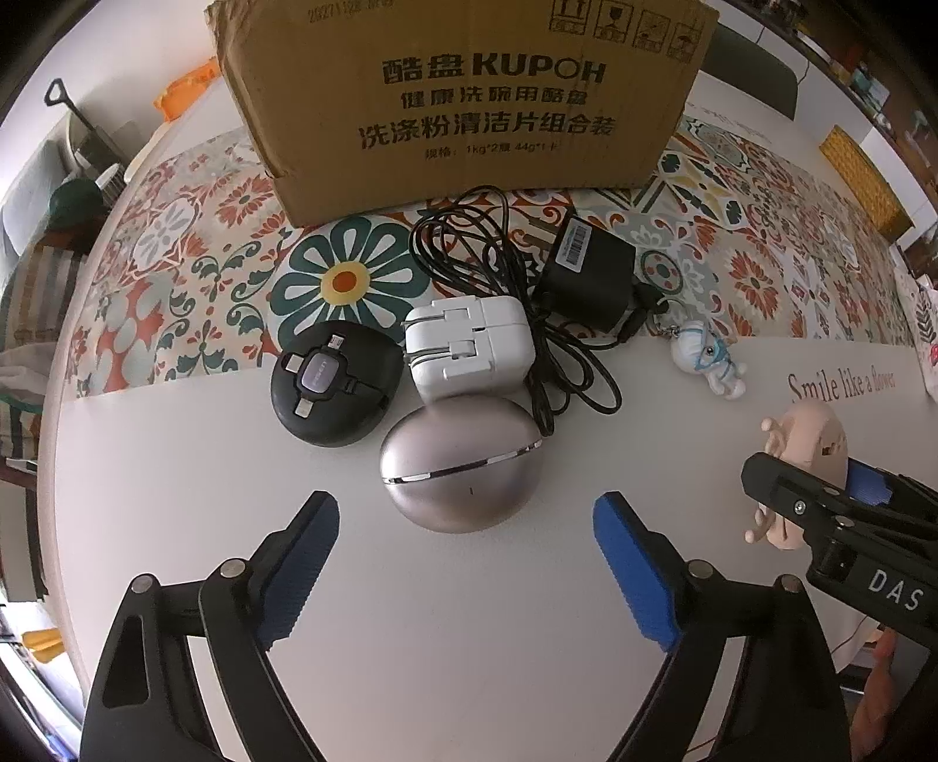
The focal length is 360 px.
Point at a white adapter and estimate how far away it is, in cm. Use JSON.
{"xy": [467, 345], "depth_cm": 12.0}
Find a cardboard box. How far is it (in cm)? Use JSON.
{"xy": [369, 104], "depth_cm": 11.5}
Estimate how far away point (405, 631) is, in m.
0.131
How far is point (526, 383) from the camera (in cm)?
15.6
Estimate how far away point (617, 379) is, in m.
0.164
